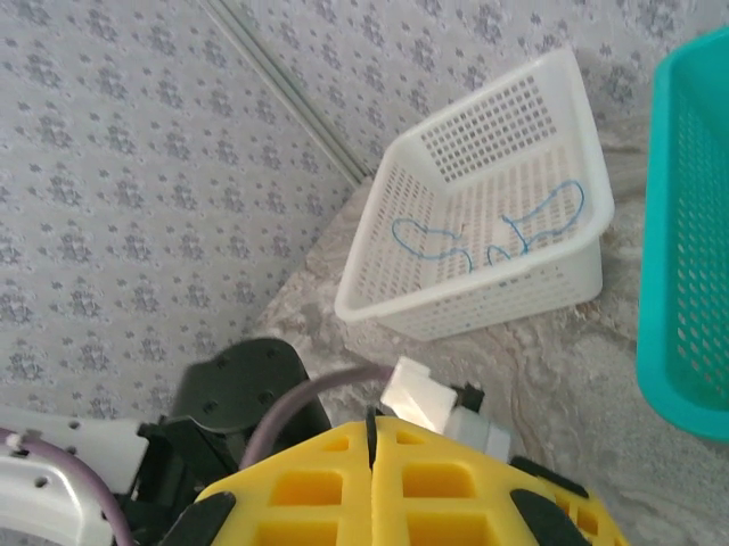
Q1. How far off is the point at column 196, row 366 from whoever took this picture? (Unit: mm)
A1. About 227 mm.

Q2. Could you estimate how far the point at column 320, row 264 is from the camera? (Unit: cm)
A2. I'd say 78.7 cm.

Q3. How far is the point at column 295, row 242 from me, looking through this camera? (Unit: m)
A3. Roughly 0.902 m from the viewpoint.

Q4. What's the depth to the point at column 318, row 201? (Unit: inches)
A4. I'd say 36.6 in.

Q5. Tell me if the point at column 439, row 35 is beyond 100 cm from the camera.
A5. No.

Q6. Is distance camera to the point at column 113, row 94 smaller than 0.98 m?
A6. Yes.

